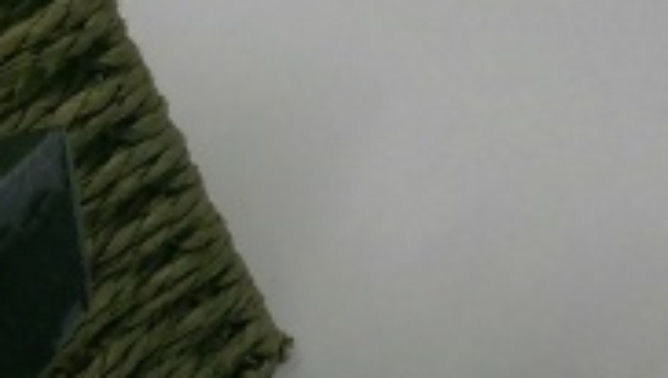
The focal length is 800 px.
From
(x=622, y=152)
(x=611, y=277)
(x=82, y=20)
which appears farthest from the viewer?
(x=622, y=152)

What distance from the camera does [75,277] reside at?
0.091 m

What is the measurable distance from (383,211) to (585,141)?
5.2cm

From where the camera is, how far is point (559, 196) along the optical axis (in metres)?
0.180

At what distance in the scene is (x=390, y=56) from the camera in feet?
0.767

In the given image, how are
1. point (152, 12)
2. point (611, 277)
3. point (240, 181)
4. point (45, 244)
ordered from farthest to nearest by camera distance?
1. point (152, 12)
2. point (240, 181)
3. point (611, 277)
4. point (45, 244)

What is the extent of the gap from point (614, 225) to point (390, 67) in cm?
8.6

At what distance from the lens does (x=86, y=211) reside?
4.63 inches

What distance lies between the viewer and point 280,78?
0.239 m

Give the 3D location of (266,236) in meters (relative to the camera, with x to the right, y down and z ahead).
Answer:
(-0.016, 0.012, 0.195)

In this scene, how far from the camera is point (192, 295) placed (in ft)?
0.463

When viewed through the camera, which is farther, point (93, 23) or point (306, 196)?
point (306, 196)

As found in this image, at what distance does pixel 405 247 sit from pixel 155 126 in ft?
0.254

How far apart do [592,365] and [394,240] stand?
5.4 cm

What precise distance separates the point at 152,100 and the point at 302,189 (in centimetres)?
8.6

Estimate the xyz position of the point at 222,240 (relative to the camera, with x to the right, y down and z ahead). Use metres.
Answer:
(-0.019, 0.009, 0.140)

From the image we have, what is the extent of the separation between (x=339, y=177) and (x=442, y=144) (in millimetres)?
27

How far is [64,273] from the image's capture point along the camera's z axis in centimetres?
8.9

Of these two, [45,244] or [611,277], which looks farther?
[611,277]

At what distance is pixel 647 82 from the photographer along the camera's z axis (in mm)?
199

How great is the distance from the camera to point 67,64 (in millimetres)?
108

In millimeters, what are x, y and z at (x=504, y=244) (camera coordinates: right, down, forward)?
(38, 12, 175)

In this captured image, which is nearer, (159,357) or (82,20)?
(82,20)
